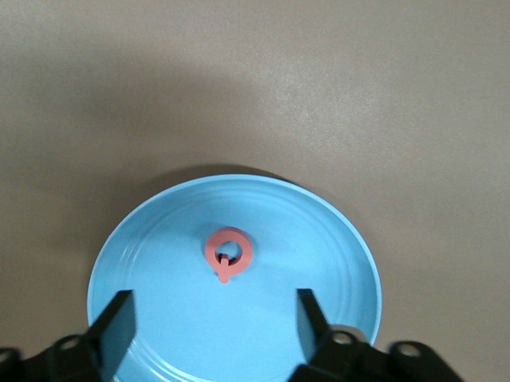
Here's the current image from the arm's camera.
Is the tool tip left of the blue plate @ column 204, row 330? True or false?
false
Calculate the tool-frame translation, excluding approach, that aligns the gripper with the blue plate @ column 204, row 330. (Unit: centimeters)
left 1.3 / down 5.9
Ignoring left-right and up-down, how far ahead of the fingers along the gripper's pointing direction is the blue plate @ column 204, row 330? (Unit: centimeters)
6.8
